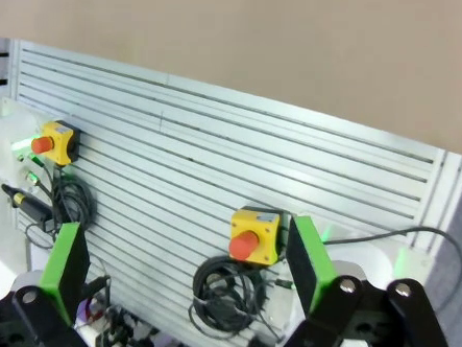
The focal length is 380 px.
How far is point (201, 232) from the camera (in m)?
0.704
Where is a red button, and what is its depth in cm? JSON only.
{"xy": [242, 246], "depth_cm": 54.6}
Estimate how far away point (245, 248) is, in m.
0.544
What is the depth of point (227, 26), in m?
0.464
